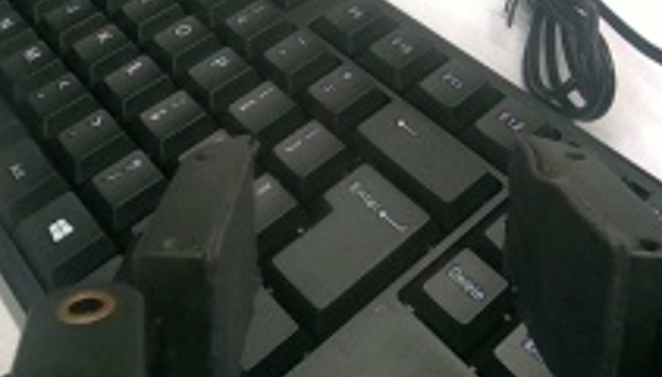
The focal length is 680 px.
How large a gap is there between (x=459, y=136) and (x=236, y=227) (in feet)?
0.324

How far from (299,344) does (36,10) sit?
137 millimetres

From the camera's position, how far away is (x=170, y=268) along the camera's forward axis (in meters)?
0.071

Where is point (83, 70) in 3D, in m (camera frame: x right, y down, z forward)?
(-0.071, -0.034, 0.192)

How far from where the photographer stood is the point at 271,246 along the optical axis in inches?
6.06

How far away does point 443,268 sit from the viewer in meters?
0.146

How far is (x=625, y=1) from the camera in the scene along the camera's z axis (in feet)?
0.755

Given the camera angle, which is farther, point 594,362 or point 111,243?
point 111,243

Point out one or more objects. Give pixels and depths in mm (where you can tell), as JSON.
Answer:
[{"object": "keyboard", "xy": [130, 14], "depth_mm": 200}, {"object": "cable", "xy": [560, 14]}]

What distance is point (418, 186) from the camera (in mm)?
158

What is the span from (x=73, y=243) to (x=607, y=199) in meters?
0.118

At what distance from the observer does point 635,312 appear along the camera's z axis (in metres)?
0.071

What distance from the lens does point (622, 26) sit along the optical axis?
0.180 meters

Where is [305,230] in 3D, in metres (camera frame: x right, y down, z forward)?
(-0.006, 0.009, 0.156)

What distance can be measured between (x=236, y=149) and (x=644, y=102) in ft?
0.492

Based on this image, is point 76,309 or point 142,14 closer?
point 76,309

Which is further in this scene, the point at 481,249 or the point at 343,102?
the point at 343,102

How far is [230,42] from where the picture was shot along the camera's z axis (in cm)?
19.5
